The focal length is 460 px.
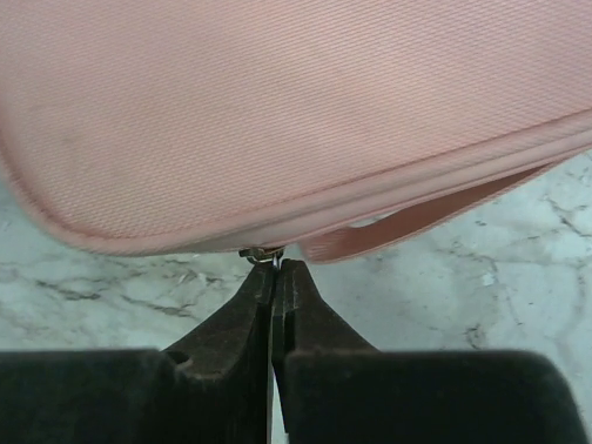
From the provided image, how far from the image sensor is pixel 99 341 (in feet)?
0.728

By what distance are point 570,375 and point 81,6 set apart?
0.823ft

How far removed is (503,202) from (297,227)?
13.2 centimetres

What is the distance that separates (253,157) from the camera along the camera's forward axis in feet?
0.377

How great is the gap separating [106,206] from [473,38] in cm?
10.1

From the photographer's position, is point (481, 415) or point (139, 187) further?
point (139, 187)

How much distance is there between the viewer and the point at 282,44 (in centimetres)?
11.2

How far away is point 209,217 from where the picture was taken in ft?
0.384

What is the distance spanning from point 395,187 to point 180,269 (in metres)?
0.133

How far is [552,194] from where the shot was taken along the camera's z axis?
8.22 inches

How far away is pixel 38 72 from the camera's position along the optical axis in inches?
4.68

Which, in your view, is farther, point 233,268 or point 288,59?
point 233,268

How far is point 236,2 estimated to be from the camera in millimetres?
112

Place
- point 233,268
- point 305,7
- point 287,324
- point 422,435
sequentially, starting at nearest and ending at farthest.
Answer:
point 422,435, point 287,324, point 305,7, point 233,268

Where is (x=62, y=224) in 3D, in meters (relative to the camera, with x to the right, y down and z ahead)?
(-0.062, 0.001, 0.123)

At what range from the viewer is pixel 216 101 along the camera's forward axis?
0.375 ft

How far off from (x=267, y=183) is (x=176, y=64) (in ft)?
0.123

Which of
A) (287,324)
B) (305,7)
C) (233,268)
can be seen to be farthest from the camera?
(233,268)

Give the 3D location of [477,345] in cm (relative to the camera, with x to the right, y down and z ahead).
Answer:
(8.7, 5.9, 22.0)

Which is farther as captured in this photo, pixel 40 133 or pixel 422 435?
pixel 40 133

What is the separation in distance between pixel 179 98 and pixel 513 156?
0.275 ft

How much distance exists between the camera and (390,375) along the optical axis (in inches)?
1.32

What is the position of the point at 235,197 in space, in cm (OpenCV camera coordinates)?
(-1.5, -0.6, 11.6)
